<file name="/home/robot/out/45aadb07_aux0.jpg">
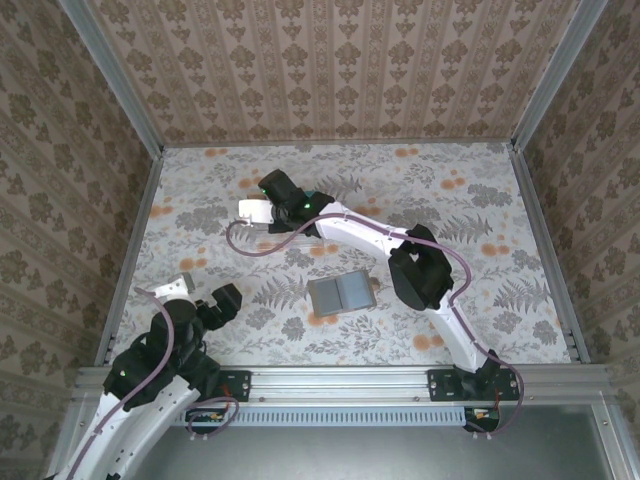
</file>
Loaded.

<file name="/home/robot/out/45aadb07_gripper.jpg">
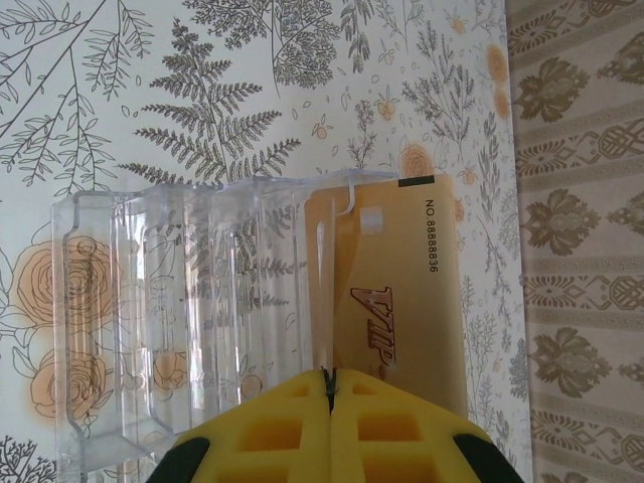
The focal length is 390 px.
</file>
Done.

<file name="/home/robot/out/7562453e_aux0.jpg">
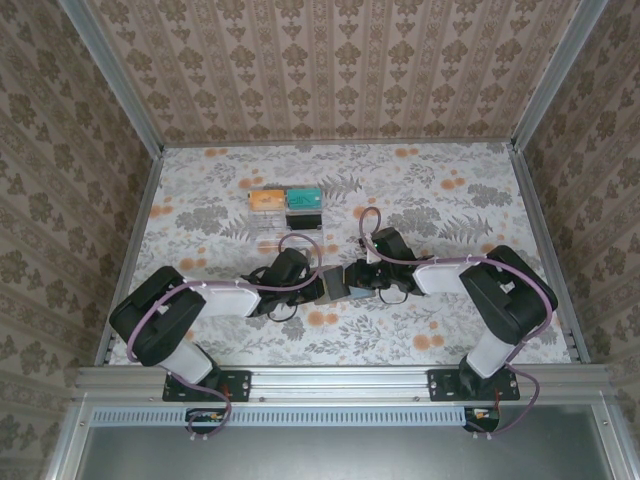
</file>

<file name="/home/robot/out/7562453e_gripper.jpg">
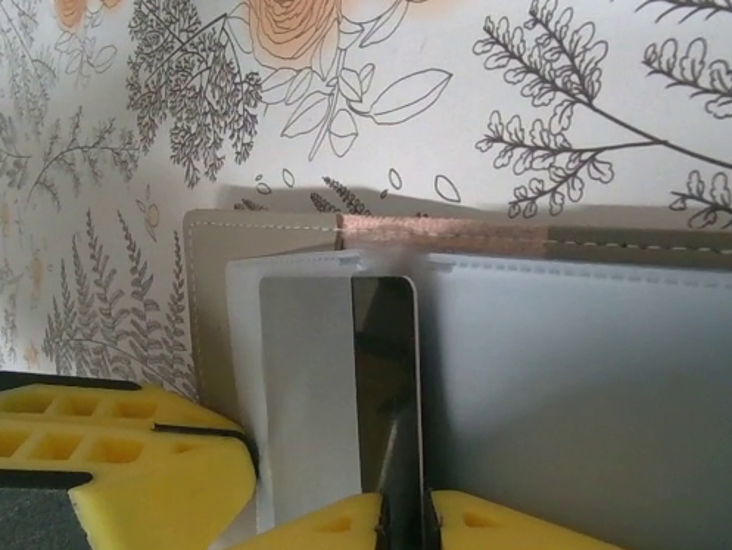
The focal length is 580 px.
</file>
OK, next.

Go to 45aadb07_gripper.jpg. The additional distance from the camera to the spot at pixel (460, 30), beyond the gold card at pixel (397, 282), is 22.6 cm.
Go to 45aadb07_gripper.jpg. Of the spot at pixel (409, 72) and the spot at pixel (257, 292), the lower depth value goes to the spot at pixel (257, 292).
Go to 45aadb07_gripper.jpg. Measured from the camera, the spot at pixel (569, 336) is 39.1 cm away.
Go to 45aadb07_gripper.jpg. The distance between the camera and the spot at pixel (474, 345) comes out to 33.3 cm.
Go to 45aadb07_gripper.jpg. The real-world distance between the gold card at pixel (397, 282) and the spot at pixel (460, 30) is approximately 32.2 cm.
